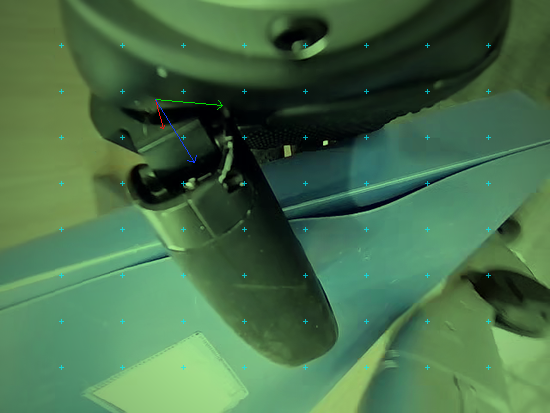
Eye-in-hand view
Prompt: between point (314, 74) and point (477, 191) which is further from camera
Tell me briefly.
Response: My answer is point (477, 191).

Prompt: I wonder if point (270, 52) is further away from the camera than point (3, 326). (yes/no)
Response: no

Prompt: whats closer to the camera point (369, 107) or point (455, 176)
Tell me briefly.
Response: Point (369, 107) is nearer the lens.

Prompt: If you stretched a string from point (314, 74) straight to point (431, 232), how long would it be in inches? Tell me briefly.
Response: About 4.1 inches apart.

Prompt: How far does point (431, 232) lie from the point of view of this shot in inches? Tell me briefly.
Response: It's about 4.7 inches away.

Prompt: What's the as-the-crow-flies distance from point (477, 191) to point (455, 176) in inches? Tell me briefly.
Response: I'd say 0.7 inches.

